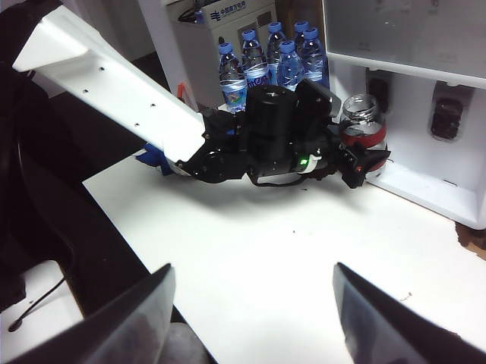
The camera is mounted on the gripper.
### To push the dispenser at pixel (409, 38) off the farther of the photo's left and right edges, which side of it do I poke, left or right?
Right.

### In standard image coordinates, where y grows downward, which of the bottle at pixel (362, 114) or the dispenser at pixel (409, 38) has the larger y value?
The bottle.

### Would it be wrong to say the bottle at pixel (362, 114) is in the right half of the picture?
No.

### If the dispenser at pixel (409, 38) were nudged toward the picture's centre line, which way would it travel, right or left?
Left.

